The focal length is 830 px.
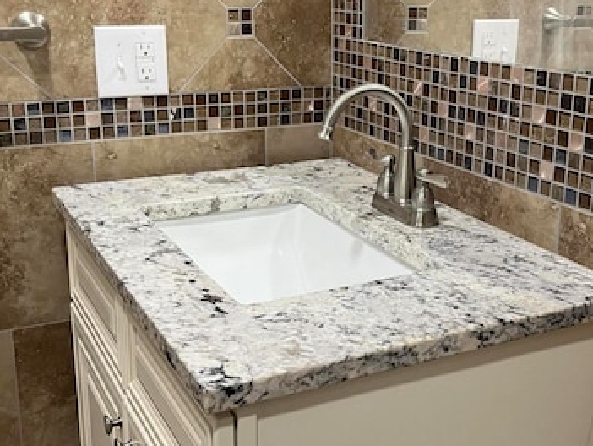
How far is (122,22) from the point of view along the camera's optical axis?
1.45 m

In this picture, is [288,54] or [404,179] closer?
[404,179]

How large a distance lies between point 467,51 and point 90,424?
90 centimetres

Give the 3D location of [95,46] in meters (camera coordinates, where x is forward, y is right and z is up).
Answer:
(1.45, -0.35, 0.31)

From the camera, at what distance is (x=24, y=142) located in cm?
145

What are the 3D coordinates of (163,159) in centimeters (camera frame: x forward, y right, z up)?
(156, -25, 12)

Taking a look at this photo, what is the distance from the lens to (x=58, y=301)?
5.09ft

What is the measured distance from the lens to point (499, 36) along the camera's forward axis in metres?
1.22

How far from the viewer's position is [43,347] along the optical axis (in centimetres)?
156

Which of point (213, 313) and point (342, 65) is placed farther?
point (342, 65)

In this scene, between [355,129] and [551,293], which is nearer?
[551,293]

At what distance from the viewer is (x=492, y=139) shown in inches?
48.4

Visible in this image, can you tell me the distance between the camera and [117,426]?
3.97ft

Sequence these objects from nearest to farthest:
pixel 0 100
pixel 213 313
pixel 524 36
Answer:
pixel 213 313, pixel 524 36, pixel 0 100

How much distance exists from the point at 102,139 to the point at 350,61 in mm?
486

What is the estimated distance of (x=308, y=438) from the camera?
0.85 m

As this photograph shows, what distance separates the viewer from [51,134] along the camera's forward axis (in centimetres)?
147

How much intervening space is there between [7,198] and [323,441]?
33.3 inches

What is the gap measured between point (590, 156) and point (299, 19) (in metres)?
0.72

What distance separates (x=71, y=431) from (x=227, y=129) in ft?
2.14

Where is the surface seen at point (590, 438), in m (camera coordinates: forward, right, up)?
(1.04, 0.37, -0.27)

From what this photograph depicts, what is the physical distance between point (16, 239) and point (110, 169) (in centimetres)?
20

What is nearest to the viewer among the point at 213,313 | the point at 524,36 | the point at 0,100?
the point at 213,313
